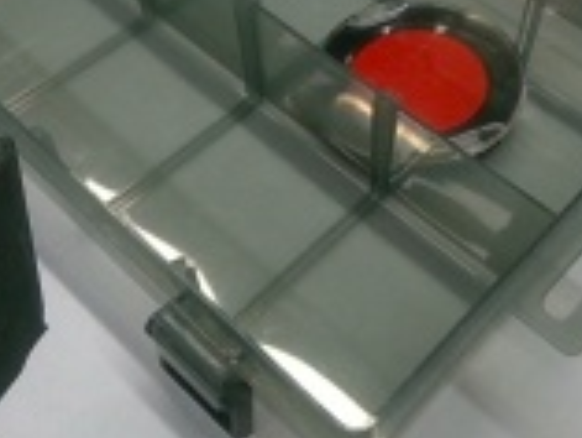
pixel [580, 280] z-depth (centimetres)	21
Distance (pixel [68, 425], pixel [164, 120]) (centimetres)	9
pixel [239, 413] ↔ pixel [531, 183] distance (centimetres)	10
